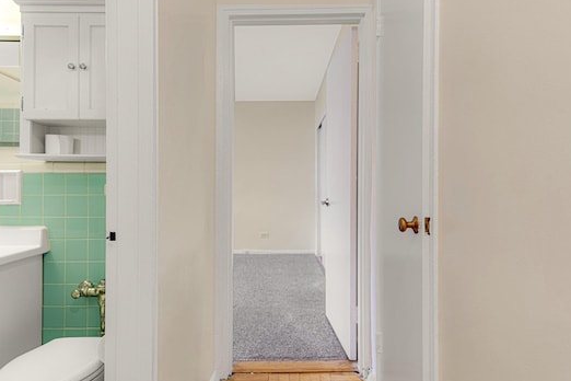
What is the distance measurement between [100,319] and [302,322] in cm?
153

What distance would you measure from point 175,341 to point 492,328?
3.24 feet

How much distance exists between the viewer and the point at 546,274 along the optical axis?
27.7 inches

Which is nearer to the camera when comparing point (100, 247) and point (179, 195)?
point (179, 195)

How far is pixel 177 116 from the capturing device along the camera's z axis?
1.36 metres

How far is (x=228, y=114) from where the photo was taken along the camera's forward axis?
2123 mm

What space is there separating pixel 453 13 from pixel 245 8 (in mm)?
1335

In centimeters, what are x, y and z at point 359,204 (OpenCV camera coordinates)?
(41, 8, 216)

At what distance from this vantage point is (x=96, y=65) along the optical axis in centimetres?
188

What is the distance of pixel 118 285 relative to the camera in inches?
41.9

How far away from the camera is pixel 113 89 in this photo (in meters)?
1.07

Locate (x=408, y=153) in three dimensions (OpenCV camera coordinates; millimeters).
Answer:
(445, -132, 1410)

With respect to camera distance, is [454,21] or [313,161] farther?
[313,161]

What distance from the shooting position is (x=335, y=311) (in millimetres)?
2673

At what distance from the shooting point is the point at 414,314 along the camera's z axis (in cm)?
133

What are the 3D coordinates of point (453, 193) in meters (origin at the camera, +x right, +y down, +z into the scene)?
(0.46, 0.01, 1.08)

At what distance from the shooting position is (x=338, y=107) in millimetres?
2704

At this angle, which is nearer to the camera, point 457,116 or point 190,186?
point 457,116

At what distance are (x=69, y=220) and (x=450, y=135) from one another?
1838mm

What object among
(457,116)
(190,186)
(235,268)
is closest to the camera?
(457,116)

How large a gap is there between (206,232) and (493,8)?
4.85 ft

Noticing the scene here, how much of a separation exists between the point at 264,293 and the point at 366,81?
96.9 inches

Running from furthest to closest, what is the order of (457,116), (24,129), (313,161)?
(313,161) → (24,129) → (457,116)
